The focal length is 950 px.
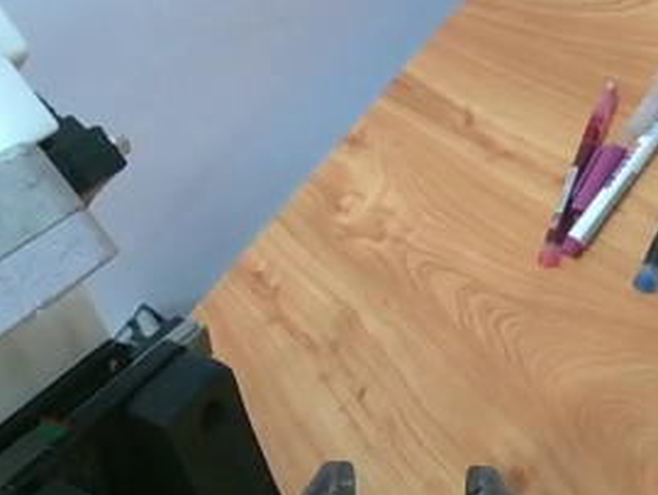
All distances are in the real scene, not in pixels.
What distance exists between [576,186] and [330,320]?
179 millimetres

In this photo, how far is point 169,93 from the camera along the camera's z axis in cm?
72.1

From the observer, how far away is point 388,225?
0.611m

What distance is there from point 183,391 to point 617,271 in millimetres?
314

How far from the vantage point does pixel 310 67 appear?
2.468 feet

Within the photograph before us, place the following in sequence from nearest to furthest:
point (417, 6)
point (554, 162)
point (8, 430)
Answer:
point (8, 430)
point (554, 162)
point (417, 6)

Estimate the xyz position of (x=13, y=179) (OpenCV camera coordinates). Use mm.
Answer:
(-48, -10, 153)

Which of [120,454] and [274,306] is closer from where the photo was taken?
[120,454]

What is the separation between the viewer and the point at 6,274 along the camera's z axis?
5.77 inches

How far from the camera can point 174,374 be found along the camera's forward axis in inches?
7.81

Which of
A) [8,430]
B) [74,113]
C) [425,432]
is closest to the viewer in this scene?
[8,430]

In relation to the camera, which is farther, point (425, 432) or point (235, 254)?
point (235, 254)

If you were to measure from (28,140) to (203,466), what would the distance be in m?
0.073

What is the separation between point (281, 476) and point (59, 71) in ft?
1.080

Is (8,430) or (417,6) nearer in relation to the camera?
(8,430)

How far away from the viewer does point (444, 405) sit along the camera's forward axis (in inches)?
19.05

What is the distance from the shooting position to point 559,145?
542mm

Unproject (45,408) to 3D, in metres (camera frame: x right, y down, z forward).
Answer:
(-0.056, 0.032, 0.192)

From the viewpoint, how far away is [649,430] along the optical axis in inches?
15.42

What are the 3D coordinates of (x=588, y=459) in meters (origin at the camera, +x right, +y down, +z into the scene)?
(0.114, 0.093, 0.403)

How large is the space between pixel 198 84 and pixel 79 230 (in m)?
0.584

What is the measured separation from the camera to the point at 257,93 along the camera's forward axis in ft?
2.443

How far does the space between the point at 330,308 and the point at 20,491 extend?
0.432m
